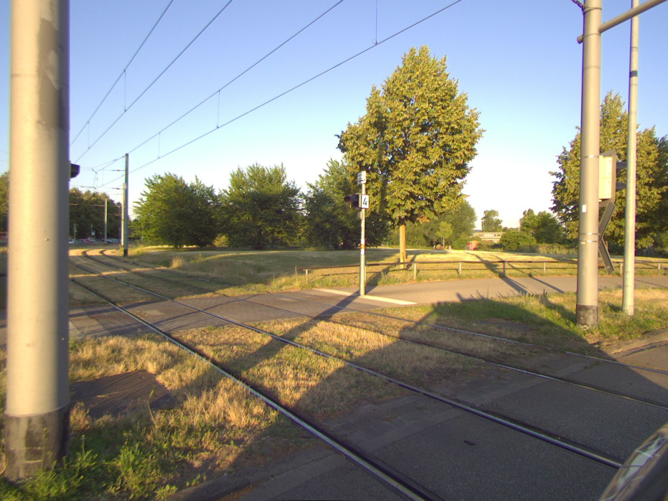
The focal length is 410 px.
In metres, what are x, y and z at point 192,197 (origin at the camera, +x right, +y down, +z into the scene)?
(-16.03, -5.72, 46.09)

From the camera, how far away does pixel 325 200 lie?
44010 millimetres

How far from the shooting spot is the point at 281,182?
157 feet

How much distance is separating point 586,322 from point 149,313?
864 cm

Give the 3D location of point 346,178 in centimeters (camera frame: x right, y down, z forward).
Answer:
(59, -341, 2041)

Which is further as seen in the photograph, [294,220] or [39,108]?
[294,220]

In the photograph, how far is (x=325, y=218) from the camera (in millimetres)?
42704

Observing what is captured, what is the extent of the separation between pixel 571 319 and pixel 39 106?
905cm

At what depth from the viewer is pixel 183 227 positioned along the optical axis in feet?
145

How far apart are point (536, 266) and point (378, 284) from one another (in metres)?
12.0

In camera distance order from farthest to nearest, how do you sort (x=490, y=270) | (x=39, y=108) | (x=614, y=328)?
(x=490, y=270)
(x=614, y=328)
(x=39, y=108)

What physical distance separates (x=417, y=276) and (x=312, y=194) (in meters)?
29.1

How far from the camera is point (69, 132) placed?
2525 mm

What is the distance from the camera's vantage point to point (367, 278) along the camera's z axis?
15.8 m

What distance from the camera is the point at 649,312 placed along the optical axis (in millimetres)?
9138

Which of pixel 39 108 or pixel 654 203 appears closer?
pixel 39 108

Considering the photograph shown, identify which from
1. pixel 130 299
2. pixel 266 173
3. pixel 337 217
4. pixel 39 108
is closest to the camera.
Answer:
pixel 39 108

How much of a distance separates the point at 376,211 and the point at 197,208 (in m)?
32.3

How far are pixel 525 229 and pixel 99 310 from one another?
274 feet

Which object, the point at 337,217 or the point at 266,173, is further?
the point at 266,173

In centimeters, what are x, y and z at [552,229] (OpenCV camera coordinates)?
(3915, -370, 7635)

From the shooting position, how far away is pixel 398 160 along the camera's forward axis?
61.4 feet

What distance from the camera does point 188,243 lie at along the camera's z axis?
5123 cm
